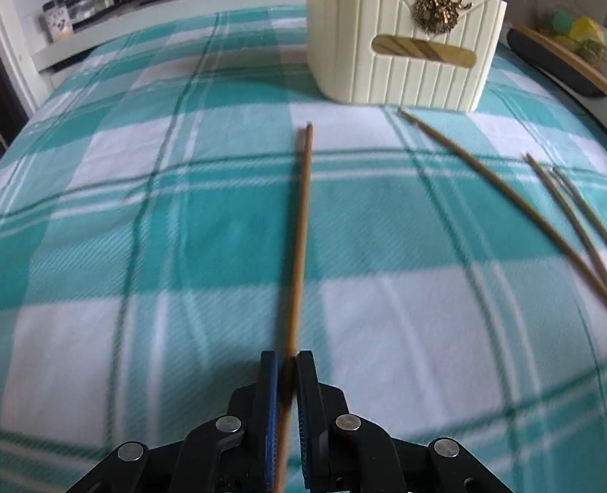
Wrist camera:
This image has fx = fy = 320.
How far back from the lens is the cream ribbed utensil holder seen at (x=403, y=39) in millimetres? 201
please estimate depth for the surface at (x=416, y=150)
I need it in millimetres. 215
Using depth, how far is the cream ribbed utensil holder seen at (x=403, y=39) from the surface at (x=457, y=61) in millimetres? 55
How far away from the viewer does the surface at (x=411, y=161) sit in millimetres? 206
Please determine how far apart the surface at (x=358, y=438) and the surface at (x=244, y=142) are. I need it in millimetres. 198
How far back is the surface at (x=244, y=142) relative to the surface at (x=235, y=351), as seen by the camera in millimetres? 88
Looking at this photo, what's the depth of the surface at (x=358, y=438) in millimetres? 64
